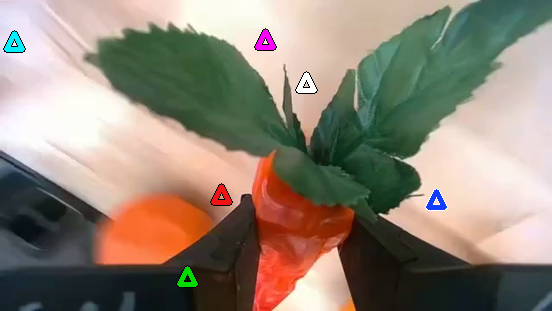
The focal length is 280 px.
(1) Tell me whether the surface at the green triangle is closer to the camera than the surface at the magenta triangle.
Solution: yes
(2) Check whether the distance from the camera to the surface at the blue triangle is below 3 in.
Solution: no
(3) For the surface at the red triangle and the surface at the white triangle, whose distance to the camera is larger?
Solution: the surface at the red triangle
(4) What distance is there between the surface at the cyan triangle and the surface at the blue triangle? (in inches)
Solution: 10.5 in
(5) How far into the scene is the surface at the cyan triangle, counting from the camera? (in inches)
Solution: 7.0 in
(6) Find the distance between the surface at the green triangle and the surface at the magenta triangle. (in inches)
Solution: 4.3 in
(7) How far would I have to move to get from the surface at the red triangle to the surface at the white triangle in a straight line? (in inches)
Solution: 4.0 in
